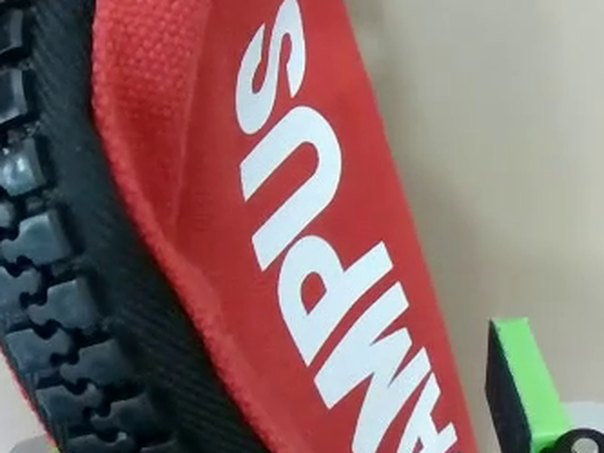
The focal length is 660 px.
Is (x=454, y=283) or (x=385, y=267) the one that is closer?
(x=385, y=267)

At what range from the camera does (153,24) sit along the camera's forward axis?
0.236 feet

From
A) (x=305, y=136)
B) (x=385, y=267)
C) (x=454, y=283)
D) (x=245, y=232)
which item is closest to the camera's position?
(x=245, y=232)

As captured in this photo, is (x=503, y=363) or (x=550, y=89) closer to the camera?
(x=503, y=363)

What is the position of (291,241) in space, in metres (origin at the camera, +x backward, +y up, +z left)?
(-0.125, -0.003, 0.002)

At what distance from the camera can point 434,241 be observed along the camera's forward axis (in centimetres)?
18.0

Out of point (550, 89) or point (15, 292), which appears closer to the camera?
point (15, 292)

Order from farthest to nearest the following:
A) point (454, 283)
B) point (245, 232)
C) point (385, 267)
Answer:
point (454, 283) > point (385, 267) > point (245, 232)

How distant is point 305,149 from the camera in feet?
0.426

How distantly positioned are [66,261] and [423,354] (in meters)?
0.114

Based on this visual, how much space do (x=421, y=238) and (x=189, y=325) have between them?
112 millimetres

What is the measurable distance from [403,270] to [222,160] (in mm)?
74

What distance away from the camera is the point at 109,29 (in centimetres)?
7.0

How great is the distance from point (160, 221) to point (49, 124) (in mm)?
17

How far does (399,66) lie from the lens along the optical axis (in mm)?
162

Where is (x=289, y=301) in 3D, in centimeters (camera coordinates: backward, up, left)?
(-12.2, -1.4, 0.2)

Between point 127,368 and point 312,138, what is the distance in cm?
7.1

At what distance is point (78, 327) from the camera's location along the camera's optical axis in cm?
7.2

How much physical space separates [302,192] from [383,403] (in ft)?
0.178

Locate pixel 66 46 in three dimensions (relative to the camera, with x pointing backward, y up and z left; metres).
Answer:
(-0.069, 0.020, 0.027)

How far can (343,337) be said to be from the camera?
0.450 feet

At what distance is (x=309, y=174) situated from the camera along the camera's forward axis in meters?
0.131

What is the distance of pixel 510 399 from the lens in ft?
0.398
